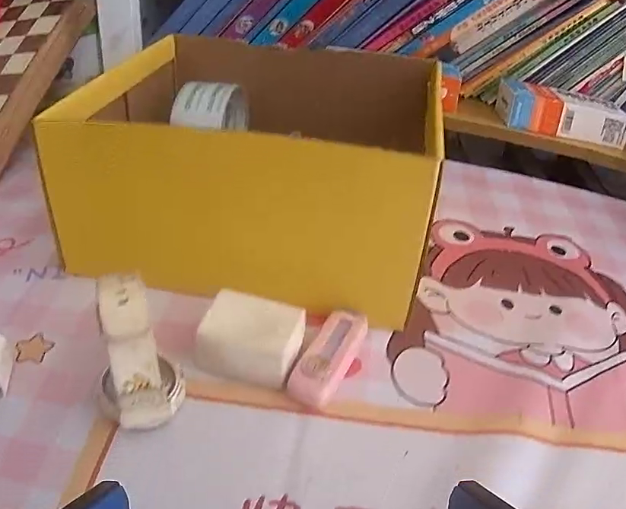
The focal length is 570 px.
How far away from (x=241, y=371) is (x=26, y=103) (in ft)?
1.271

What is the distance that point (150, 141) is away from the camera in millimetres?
300

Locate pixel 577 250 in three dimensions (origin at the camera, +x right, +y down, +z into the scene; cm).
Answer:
(22.5, -1.0, 44.9)

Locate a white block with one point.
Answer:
[249, 338]

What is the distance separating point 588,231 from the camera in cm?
47.9

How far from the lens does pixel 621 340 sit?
35.9 cm

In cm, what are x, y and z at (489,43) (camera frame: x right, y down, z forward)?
(19.5, -24.1, 58.4)

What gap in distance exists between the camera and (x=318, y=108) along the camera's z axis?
491mm

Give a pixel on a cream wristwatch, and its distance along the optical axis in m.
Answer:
(138, 365), 0.229 m

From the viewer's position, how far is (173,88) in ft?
1.643

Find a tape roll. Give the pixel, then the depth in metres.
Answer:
[211, 104], 0.440 metres

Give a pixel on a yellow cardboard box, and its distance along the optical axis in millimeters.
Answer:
(240, 221), 321 millimeters

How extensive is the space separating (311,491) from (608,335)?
0.806 ft

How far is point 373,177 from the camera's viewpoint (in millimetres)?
290

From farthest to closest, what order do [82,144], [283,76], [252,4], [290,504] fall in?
[252,4] → [283,76] → [82,144] → [290,504]

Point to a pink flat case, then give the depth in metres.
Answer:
[329, 357], 0.304 metres

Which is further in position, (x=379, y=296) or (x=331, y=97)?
(x=331, y=97)

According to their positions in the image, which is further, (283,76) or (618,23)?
(618,23)

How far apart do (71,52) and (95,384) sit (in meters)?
0.483

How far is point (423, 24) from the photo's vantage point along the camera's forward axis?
57.3 centimetres

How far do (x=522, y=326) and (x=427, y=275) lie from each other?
0.077 m

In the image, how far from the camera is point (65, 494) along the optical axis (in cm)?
23.6
